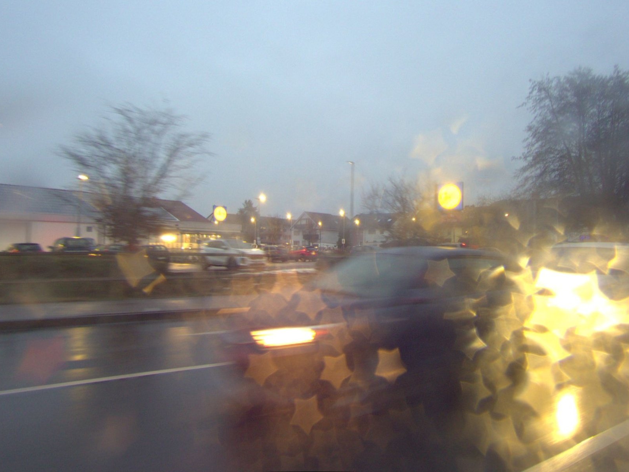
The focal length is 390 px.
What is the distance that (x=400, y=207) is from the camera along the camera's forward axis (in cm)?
2363

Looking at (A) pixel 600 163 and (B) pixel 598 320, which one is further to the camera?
(A) pixel 600 163

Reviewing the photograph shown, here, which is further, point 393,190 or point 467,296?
point 393,190

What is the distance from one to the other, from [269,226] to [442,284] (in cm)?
3854

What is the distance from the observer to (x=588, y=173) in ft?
102

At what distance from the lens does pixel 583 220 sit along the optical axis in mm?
33789

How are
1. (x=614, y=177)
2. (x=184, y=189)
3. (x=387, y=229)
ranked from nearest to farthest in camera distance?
(x=184, y=189), (x=387, y=229), (x=614, y=177)

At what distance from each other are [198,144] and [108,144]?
145 inches

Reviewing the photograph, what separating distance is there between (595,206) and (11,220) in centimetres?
4954

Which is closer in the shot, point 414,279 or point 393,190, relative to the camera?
point 414,279

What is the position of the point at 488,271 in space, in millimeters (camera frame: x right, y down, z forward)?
(2112, 410, 4681)

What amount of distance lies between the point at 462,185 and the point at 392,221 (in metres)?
6.87

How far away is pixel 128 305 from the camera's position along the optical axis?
328 inches

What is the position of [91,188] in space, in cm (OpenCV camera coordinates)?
(-903, -184, 1570)

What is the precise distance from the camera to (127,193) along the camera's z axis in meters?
14.7

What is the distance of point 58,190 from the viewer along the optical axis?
617 inches

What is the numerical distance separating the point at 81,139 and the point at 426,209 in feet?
62.7

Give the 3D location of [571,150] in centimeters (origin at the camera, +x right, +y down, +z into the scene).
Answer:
(2226, -705, 3355)

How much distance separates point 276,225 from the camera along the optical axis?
41.8 metres

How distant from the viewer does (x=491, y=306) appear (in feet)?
13.5

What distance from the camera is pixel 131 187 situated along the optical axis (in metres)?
16.8

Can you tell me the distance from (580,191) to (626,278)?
33.0 meters

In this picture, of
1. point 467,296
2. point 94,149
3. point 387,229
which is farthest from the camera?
point 387,229
